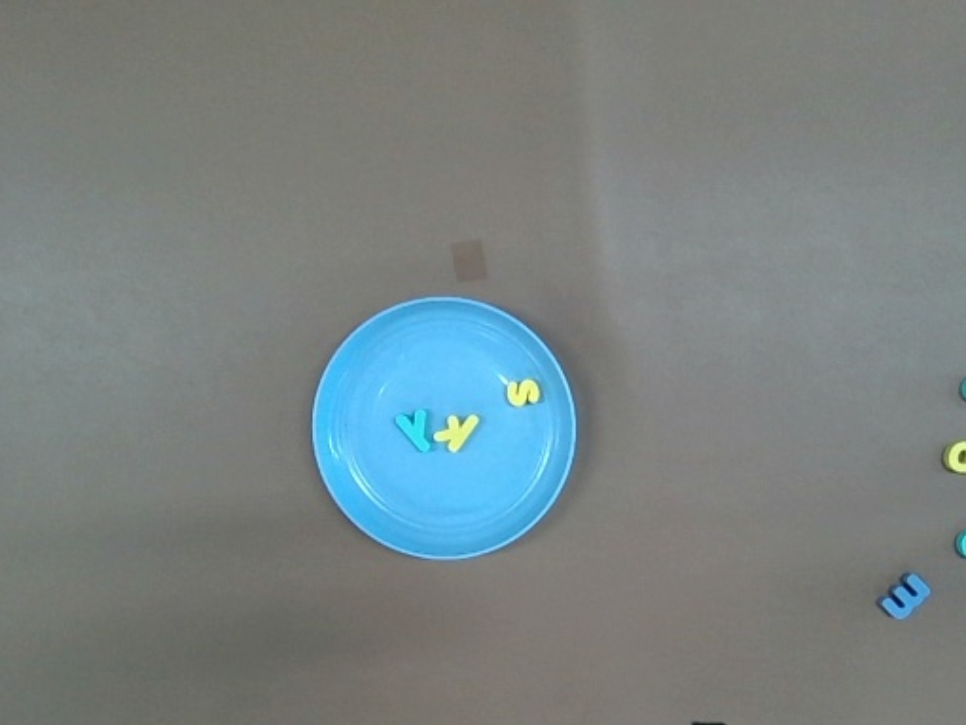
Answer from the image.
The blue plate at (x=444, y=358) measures 19.6cm across.
